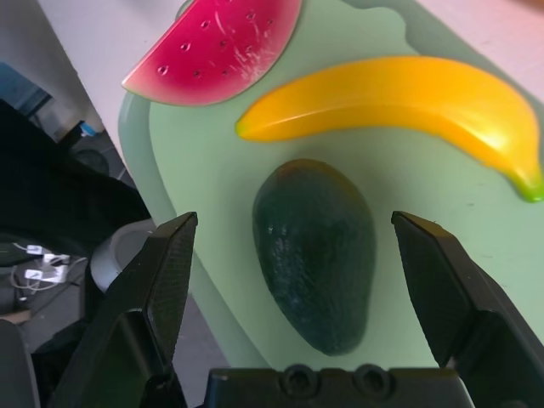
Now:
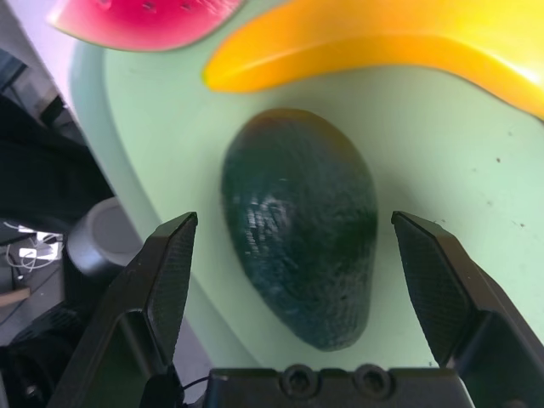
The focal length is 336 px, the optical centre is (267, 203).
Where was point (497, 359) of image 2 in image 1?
on the gripper
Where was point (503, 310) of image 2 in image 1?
on the gripper
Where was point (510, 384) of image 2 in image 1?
on the gripper
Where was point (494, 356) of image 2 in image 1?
on the gripper
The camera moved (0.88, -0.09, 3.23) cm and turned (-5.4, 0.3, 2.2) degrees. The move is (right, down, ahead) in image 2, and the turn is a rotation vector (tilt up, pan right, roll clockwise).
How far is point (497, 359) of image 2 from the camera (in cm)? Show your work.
Match in image 1: it moves with the camera, so can't triangulate
Depth ≈ 7.4 cm
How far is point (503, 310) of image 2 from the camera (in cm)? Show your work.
Match in image 1: it moves with the camera, so can't triangulate
Depth ≈ 7.5 cm
